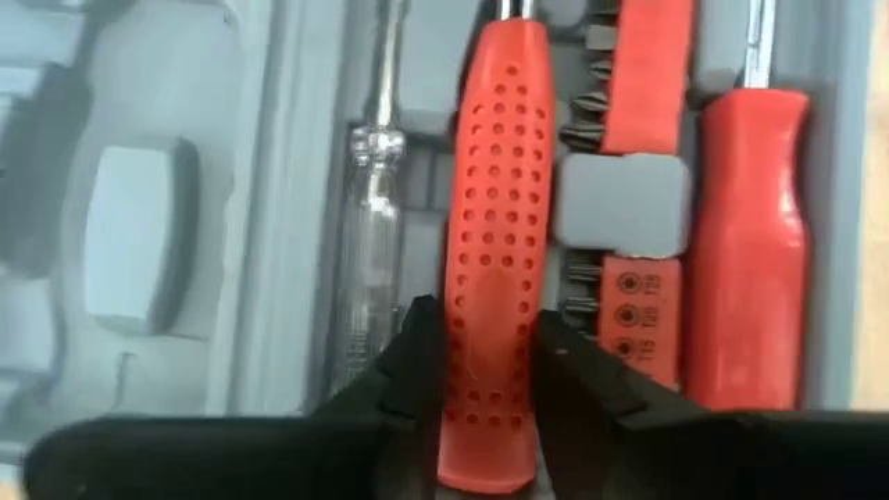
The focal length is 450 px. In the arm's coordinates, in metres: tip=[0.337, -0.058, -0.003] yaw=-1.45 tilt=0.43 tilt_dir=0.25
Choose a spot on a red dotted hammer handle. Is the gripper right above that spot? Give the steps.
Red dotted hammer handle: pixel (496, 264)
Spot straight below the gripper: (489, 332)
Error right in the picture ≈ 0.001 m
Error up in the picture ≈ 0.017 m
Picture right, in the arm's axes = (cos(yaw), sin(yaw)) = (cos(-1.45), sin(-1.45)) = (0.121, -0.993)
Picture up, in the arm's axes = (-sin(yaw), cos(yaw)) = (0.993, 0.121)
Move = error right × picture right + error up × picture up = 0.001 × (0.121, -0.993) + 0.017 × (0.993, 0.121) = (0.017, 0.001) m
Goal = tip + move = (0.337, -0.058) + (0.017, 0.001) = (0.354, -0.057) m
Length of the move = √(0.017² + 0.001²) = 0.017 m
Lined up (within 0.02 m)? 0.017 < 0.02, so yes
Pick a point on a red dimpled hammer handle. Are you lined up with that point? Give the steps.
Red dimpled hammer handle: pixel (493, 236)
Spot straight below the gripper: (489, 332)
Error right in the picture ≈ 0.001 m
Error up in the picture ≈ 0.023 m
Picture right, in the arm's axes = (cos(yaw), sin(yaw)) = (cos(-1.45), sin(-1.45)) = (0.121, -0.993)
Picture up, in the arm's axes = (-sin(yaw), cos(yaw)) = (0.993, 0.121)
Move = error right × picture right + error up × picture up = 0.001 × (0.121, -0.993) + 0.023 × (0.993, 0.121) = (0.023, 0.002) m
Goal = tip + move = (0.337, -0.058) + (0.023, 0.002) = (0.360, -0.056) m
Length of the move = √(0.023² + 0.002²) = 0.023 m
Lined up (within 0.02 m)? 0.023 ≥ 0.02, so no
